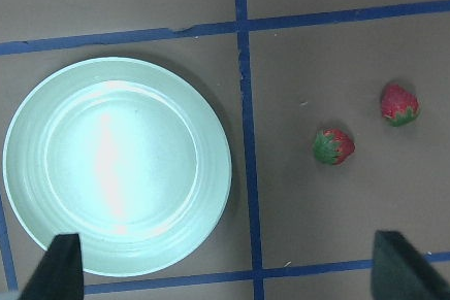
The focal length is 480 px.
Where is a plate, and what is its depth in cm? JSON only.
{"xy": [116, 153], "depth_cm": 43.4}
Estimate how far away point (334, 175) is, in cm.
44.8
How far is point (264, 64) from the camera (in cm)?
42.4
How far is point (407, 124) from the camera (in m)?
0.44
